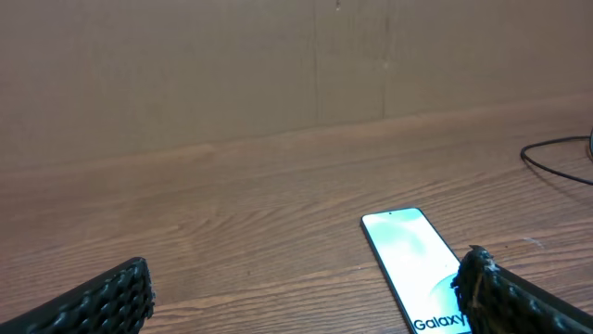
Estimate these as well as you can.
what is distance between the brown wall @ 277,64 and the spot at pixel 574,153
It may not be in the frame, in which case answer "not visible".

Straight line: 510 mm.

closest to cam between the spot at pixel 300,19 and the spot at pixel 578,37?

The spot at pixel 300,19 sits closer.

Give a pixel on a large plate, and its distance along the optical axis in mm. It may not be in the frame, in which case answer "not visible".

not visible

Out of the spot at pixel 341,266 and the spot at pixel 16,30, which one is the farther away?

That's the spot at pixel 16,30.

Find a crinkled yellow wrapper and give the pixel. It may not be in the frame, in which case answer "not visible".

not visible

